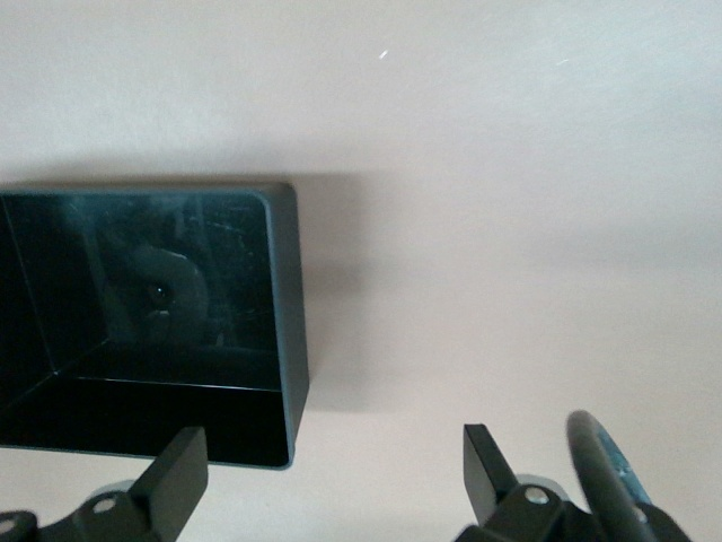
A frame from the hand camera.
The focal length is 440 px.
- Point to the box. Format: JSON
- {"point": [283, 329]}
